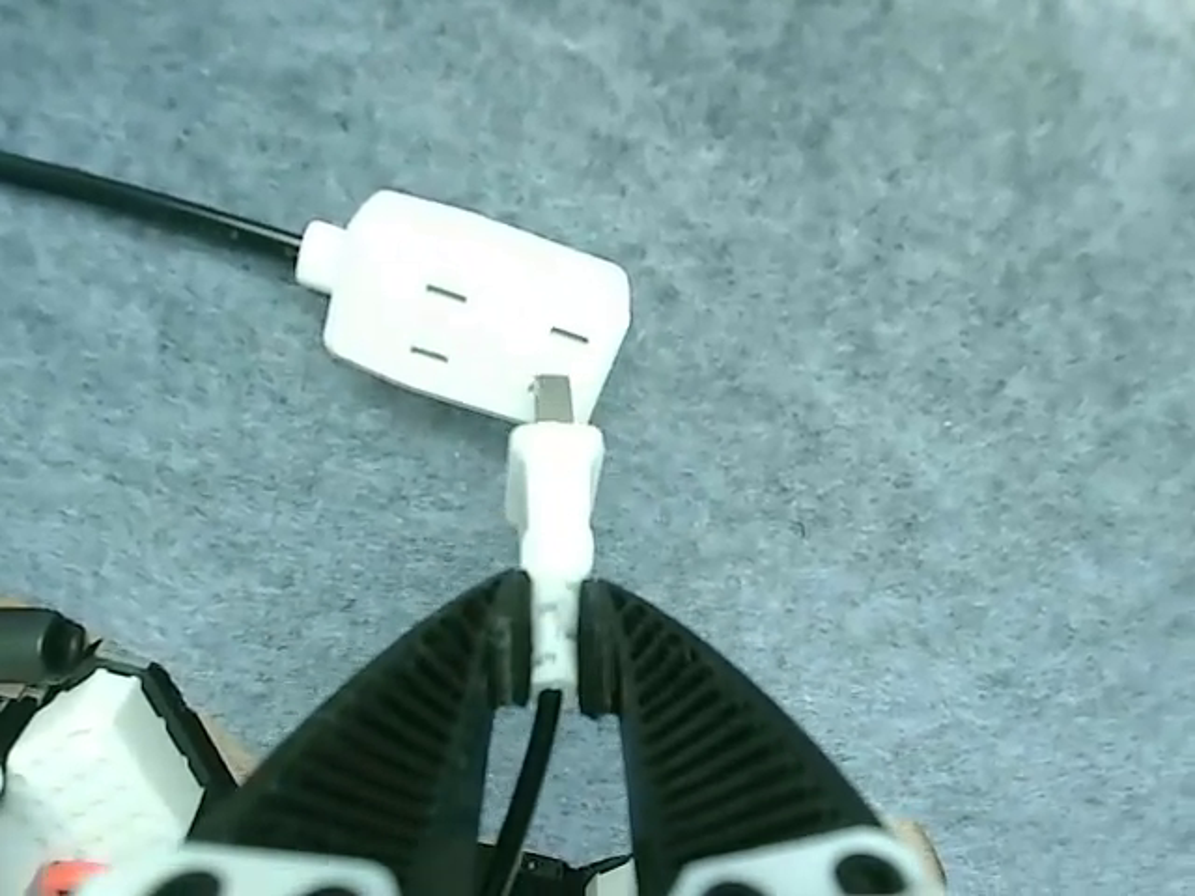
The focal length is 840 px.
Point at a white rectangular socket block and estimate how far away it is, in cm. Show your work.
Position in the image: (454, 307)
Endpoints: (300, 253), (613, 358)
Size in pixels = sqrt((613 - 300)^2 + (358 - 253)^2) = 330 px
True size: about 5.5 cm
Depth = focal length * true size / size in pixels = 840 * 5.5 / 330 = 14.0 cm
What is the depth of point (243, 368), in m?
0.164
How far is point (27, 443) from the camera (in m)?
0.173
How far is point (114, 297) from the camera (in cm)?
15.6
